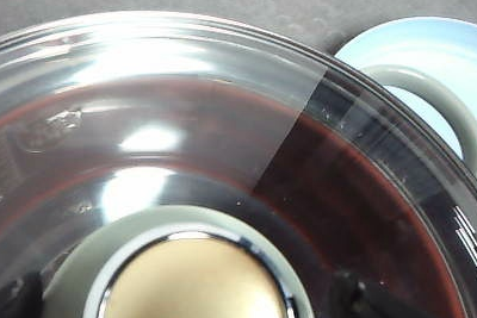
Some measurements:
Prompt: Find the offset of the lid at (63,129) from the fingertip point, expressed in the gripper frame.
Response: Left: 47 mm, up: 17 mm, forward: 86 mm

